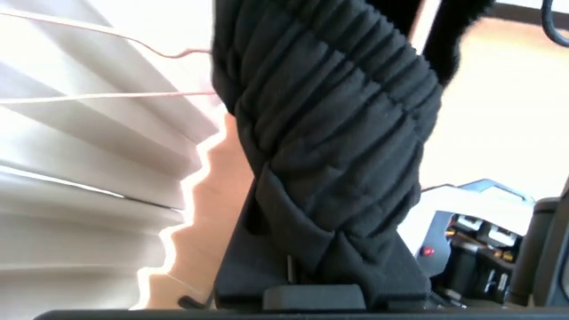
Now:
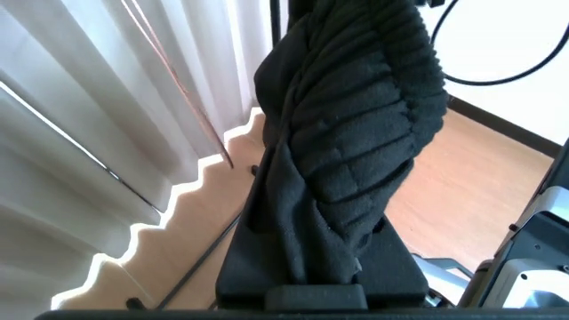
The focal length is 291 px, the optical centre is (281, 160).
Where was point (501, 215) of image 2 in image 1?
[530, 112]
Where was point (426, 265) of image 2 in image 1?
[462, 192]
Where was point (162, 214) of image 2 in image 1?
[183, 212]
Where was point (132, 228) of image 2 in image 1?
[161, 235]
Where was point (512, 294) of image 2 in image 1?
out of view
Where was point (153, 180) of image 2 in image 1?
[162, 185]
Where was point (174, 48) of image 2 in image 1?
[126, 44]
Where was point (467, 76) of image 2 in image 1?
out of view
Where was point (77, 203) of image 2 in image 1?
[95, 235]
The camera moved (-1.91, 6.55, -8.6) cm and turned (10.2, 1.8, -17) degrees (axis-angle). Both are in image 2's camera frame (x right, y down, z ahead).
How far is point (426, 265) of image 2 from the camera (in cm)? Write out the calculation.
In image 1: (462, 192)
Lens distortion: small
With the camera's turn undone = (462, 192) rotated by (-10.2, -1.8, 17) degrees = (433, 297)
Shift in y = 297 − 265 = 32 px
Pixels from centre = 297 − 160 = 137 px
Depth = (focal length × move down − pixels from centre × move ahead) ÷ shift = (291 × 6.55 − 137 × (-8.6)) ÷ 32 = (1906.05 − (-1178.2)) ÷ 32 = 3084.25 ÷ 32 = 96.4 cm
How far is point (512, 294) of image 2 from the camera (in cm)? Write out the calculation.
In image 1: out of view, so can't triangulate
Estimated depth ≈ 35.6 cm
